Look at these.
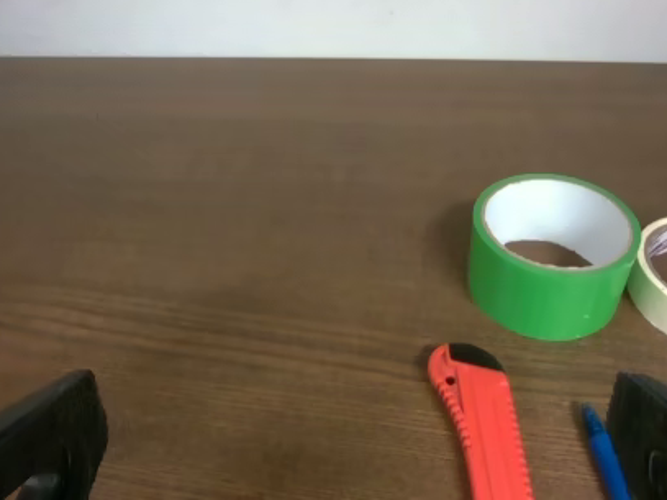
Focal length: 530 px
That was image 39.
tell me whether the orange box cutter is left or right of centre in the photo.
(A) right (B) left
A
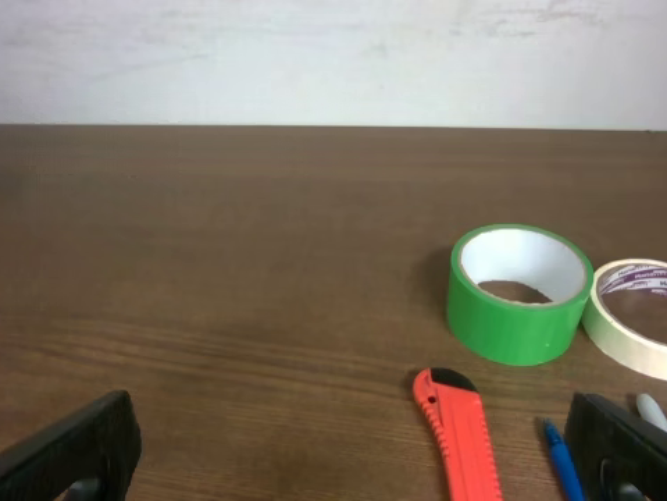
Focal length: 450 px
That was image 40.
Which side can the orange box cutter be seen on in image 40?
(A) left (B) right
B
